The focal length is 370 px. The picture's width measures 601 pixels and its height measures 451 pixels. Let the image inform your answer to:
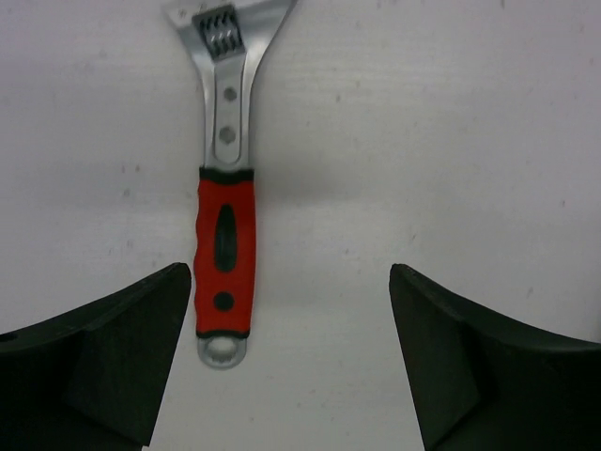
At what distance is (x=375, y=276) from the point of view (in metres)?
0.239

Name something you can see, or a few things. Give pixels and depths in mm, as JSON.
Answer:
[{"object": "red-handled wrench", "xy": [223, 255], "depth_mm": 208}]

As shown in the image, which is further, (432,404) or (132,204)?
(132,204)

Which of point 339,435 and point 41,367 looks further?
point 339,435

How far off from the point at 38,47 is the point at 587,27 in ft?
0.948

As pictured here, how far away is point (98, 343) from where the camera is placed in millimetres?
84

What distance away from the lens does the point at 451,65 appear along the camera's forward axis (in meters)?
0.201

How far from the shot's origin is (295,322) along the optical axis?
0.245 meters

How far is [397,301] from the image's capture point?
0.447ft

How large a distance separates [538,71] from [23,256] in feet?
1.033

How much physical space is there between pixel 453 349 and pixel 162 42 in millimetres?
189

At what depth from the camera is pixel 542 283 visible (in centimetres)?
25.5

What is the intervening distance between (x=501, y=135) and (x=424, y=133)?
0.048 meters

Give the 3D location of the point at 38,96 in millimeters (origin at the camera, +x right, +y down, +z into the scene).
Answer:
(-135, -68, 185)

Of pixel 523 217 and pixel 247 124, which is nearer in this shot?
pixel 247 124

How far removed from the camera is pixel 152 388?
114 mm

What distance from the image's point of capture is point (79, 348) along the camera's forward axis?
0.253 ft

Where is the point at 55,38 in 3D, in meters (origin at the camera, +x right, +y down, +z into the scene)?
(-0.121, -0.094, 0.178)
